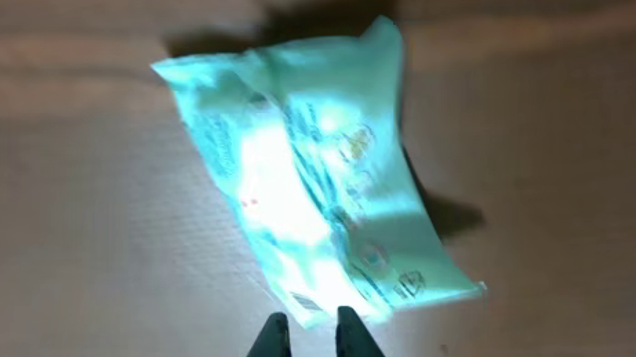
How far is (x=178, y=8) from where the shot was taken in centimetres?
14.8

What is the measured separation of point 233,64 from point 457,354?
0.573 feet

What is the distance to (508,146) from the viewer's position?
16.9 centimetres

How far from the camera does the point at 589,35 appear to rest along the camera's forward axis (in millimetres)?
150

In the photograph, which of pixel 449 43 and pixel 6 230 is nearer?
pixel 449 43

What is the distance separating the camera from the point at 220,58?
15.0 cm

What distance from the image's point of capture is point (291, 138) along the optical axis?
0.15 m

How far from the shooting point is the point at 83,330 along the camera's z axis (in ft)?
0.73

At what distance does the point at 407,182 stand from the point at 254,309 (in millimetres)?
100

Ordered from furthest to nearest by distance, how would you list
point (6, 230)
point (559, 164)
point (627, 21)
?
1. point (6, 230)
2. point (559, 164)
3. point (627, 21)

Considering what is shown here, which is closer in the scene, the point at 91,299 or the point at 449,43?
the point at 449,43

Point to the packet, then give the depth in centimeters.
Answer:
(312,199), 15.3 centimeters

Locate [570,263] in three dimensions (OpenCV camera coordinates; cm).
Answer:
(10.8, 3.6, 19.4)

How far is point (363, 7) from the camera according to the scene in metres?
0.15

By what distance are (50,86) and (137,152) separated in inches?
1.53

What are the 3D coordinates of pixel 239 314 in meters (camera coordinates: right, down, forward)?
(-0.038, 0.066, 0.213)

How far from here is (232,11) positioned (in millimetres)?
148

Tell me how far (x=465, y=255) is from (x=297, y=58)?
0.362 ft
